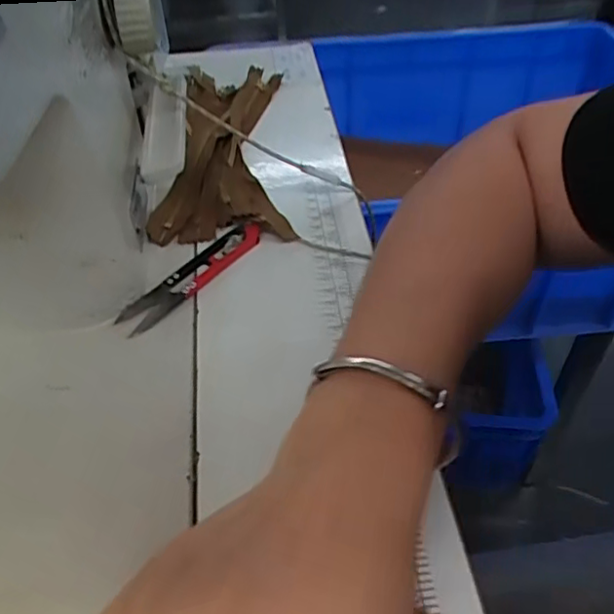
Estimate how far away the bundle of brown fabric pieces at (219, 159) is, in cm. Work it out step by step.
Opposite edges: (196, 68), (196, 243)
Real span ~ 13.1 cm
Apparent span = 243 - 68 = 175 px
Focal length ~ 620 px
Distance from the camera = focal length * real span / apparent span = 620 * 13.1 / 175 = 46.4 cm
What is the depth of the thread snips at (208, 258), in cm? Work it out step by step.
Opposite edges: (115, 324), (254, 222)
Real span ~ 10.2 cm
Apparent span = sqrt((254 - 115)**2 + (324 - 222)**2) = 172 px
Distance from the camera = focal length * real span / apparent span = 620 * 10.2 / 172 = 36.8 cm
